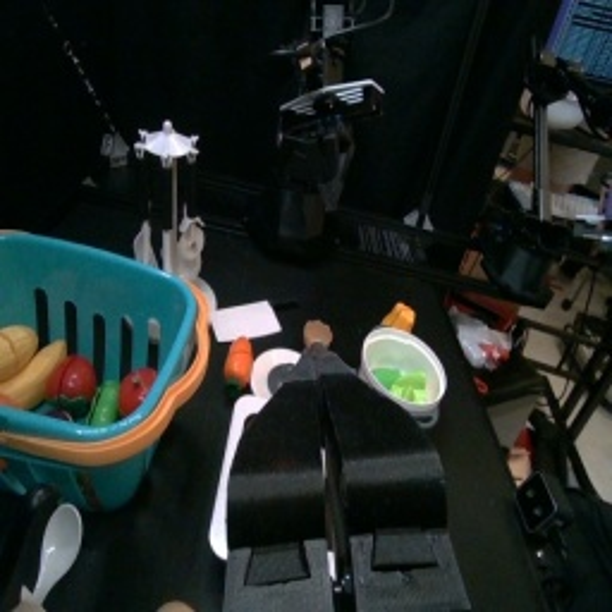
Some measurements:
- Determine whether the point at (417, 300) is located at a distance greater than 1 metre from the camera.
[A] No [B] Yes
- [A]
